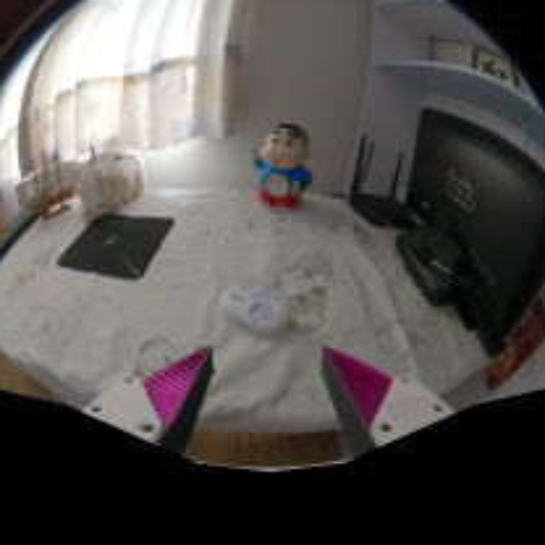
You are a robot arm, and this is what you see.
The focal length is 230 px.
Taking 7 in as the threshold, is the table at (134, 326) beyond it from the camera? Yes.
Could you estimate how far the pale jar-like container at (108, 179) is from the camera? 17.4 in.
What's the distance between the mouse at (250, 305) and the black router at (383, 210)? 20.2 in.
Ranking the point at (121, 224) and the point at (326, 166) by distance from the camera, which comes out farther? The point at (326, 166).
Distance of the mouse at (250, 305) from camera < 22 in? Yes.
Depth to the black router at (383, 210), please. 23.9 in.
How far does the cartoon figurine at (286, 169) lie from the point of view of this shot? 19.8 in.
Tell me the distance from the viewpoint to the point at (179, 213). 20.4 in.
